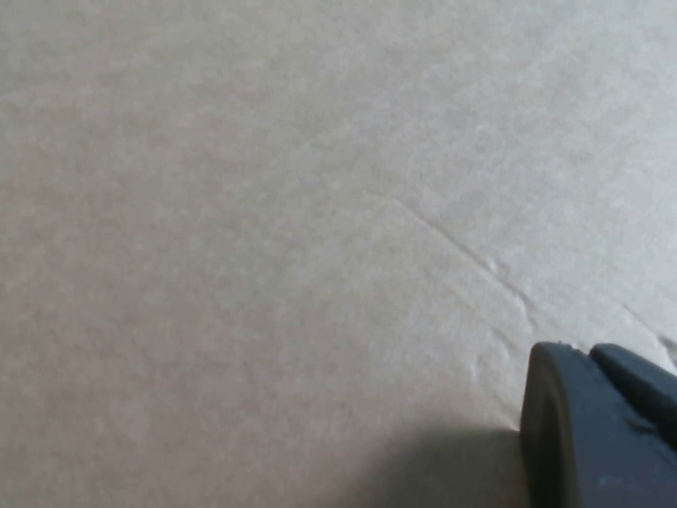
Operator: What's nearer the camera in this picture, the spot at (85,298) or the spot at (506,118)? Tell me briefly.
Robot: Should be the spot at (85,298).
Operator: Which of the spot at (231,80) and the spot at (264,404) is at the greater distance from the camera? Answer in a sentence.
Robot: I'd go with the spot at (231,80).
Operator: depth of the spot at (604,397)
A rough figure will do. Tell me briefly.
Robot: Looks like 10 centimetres.
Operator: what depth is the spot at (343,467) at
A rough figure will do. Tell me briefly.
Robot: Around 12 centimetres.
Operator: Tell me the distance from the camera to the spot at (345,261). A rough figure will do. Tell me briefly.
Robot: 14 centimetres, roughly.
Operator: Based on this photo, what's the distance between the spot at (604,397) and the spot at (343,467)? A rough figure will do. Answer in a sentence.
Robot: That's roughly 5 centimetres.
